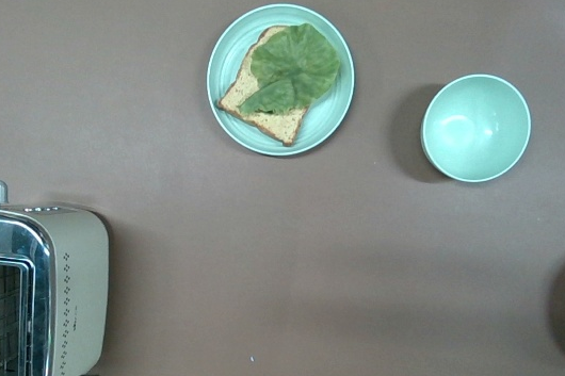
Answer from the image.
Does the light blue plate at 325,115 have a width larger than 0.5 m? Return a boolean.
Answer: False
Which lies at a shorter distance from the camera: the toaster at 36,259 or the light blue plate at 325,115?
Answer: The toaster.
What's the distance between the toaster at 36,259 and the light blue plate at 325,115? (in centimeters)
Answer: 40.8 cm.
